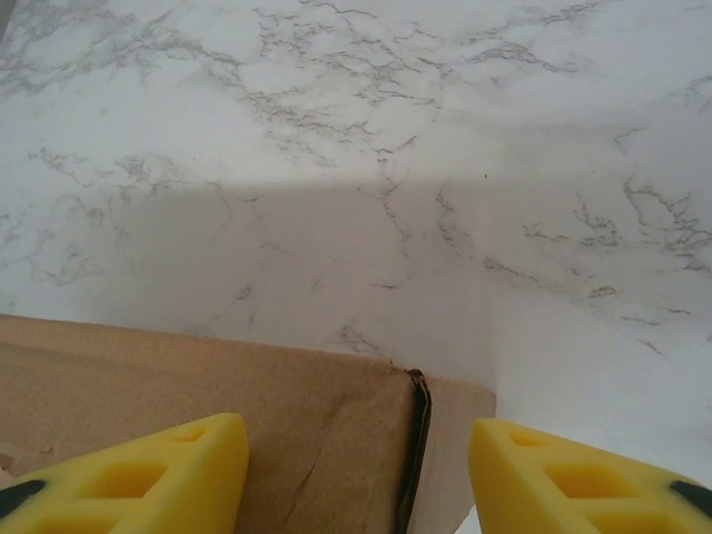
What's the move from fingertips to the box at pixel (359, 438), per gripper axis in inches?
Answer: Right by 0.0 in / up by 0.1 in / back by 0.1 in.
